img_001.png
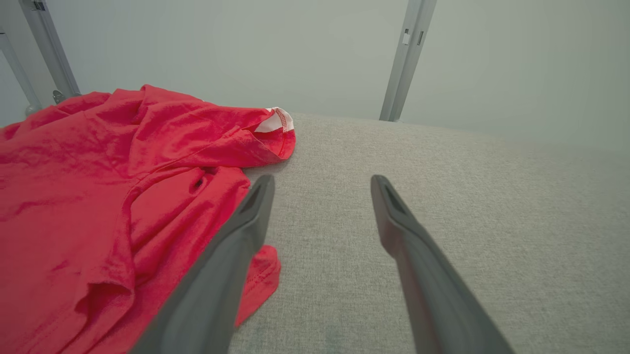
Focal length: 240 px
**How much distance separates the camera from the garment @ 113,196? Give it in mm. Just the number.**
185

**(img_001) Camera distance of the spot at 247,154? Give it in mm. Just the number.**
233

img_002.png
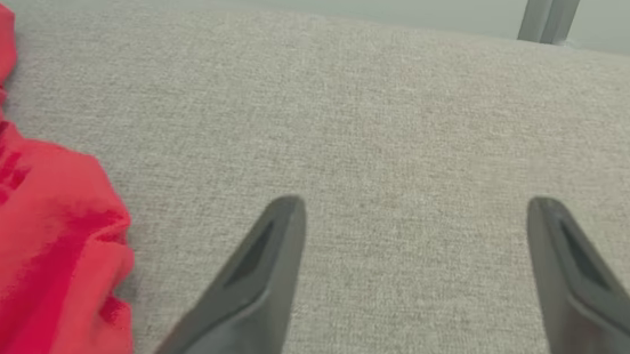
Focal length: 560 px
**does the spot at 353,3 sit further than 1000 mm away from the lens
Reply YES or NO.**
NO

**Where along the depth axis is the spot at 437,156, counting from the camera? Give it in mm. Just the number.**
235

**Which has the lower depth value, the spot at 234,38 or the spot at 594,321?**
spot at 594,321

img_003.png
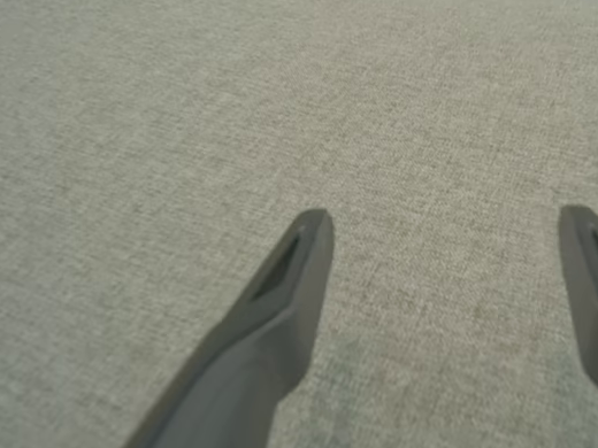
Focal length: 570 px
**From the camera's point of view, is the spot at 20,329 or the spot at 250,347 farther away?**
spot at 20,329

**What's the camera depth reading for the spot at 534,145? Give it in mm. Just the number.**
166

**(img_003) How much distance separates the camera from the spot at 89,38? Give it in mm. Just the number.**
245

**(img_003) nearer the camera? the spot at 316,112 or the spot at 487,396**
spot at 487,396

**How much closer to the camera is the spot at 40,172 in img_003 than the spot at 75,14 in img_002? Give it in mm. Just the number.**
134

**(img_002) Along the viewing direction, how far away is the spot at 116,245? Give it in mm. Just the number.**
167

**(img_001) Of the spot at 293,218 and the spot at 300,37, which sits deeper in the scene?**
spot at 300,37

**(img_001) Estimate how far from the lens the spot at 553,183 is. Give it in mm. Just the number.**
308

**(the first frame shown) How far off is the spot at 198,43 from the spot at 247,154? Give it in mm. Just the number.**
487

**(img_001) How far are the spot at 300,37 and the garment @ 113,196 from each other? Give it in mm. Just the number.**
517

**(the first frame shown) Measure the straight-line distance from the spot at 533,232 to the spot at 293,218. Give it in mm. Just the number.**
236

